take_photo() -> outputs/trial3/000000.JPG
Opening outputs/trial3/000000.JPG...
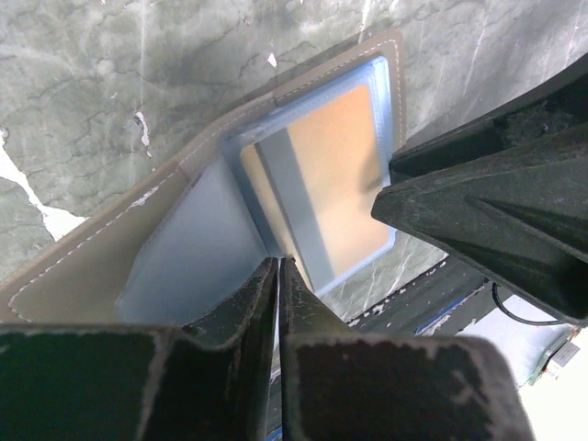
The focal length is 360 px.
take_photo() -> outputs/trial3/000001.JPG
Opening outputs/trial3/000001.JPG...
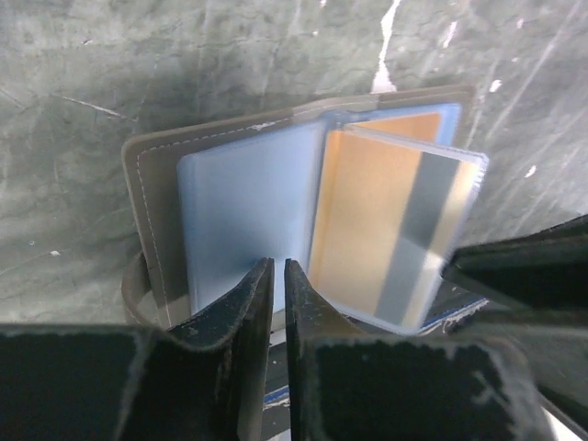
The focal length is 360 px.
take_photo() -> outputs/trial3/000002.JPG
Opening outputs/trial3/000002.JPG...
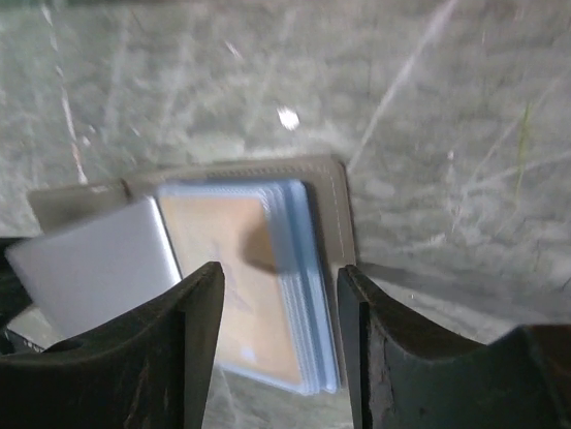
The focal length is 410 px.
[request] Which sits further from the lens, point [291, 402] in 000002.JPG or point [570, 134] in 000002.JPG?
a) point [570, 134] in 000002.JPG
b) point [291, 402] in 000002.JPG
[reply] b
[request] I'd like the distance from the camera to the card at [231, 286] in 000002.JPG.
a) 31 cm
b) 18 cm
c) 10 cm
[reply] b
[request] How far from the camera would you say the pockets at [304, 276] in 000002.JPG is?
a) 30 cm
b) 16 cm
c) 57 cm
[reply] b
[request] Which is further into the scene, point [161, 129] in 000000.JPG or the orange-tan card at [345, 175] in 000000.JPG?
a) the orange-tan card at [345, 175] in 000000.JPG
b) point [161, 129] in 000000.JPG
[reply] a
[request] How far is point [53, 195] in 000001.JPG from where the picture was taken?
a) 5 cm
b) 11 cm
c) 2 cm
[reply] b
